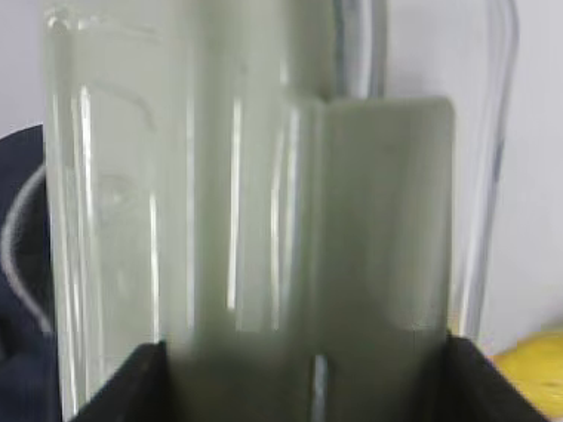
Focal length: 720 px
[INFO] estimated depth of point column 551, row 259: 0.336 metres.
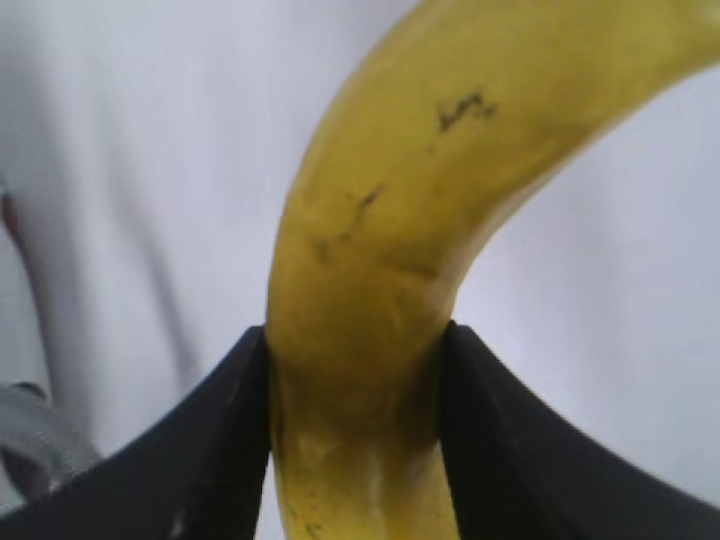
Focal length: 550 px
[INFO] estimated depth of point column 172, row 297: 0.249 metres.
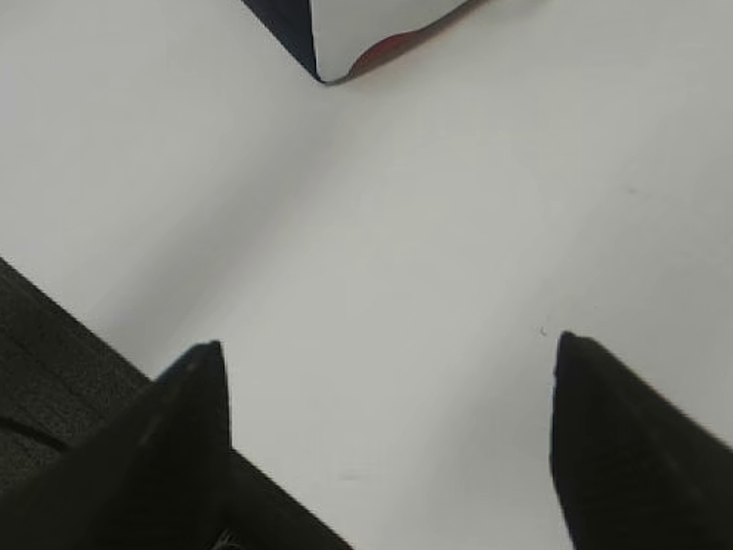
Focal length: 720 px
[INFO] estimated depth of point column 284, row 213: 0.413 metres.
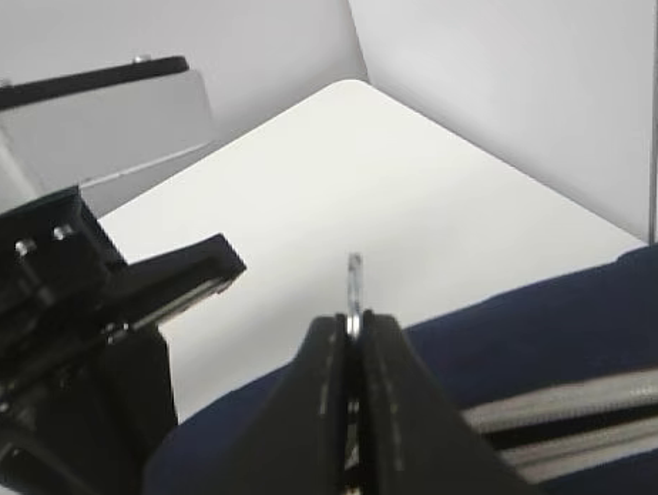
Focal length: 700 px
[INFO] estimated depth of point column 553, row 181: 0.559 metres.
